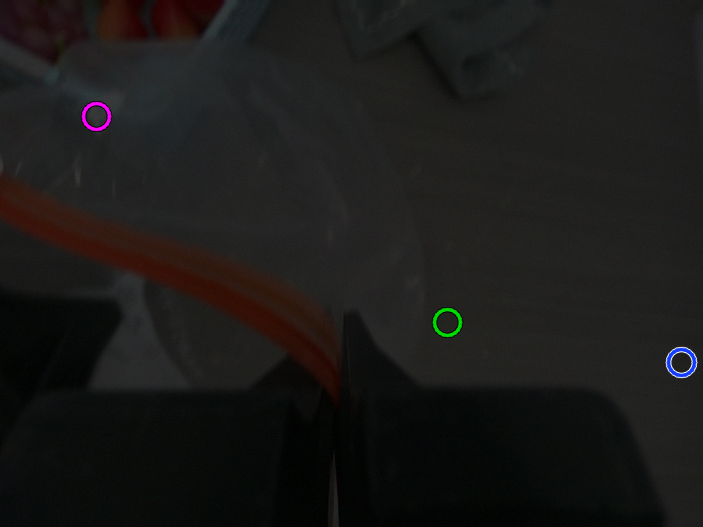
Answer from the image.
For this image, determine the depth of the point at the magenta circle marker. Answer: It's about 26.4 cm away.
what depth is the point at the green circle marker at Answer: About 36.0 cm from the camera.
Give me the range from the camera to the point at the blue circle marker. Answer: Roughly 40.5 cm.
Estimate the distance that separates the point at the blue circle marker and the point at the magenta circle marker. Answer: Looks like 52.6 cm.
